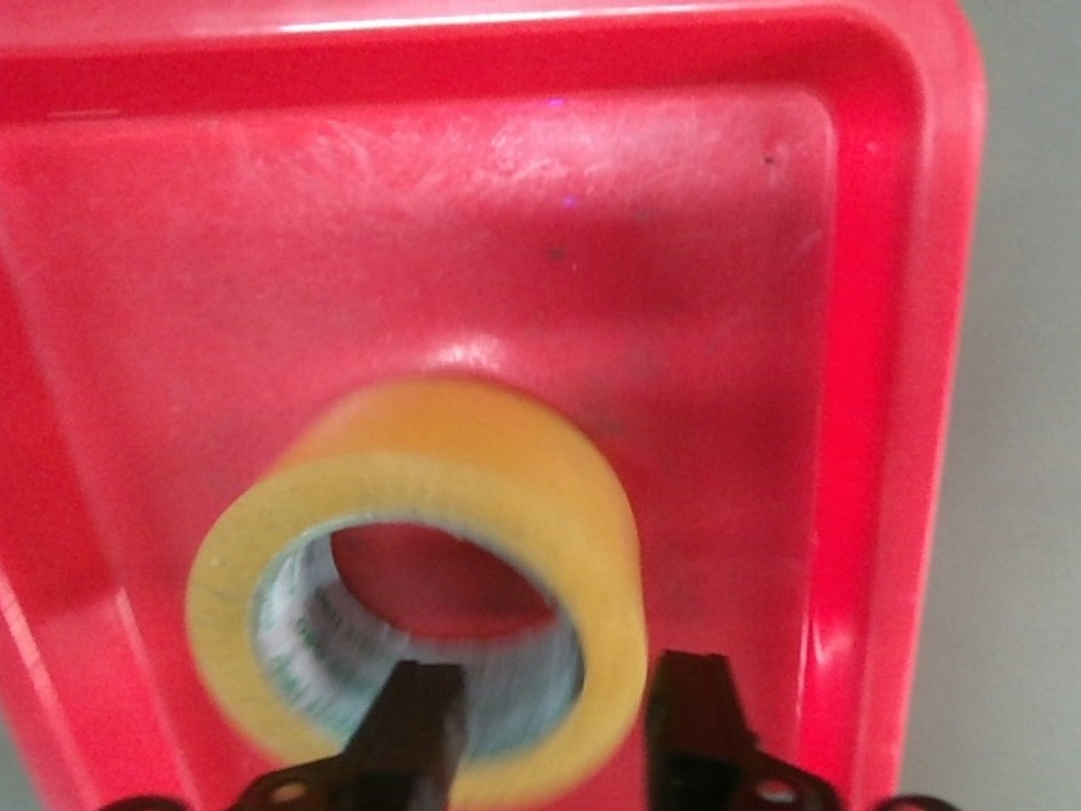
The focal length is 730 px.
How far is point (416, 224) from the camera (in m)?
0.190
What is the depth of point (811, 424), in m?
0.213
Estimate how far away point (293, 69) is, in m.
0.167
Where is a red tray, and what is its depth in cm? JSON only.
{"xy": [683, 222], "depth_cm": 19.2}
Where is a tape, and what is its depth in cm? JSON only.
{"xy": [473, 462], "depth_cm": 15.8}
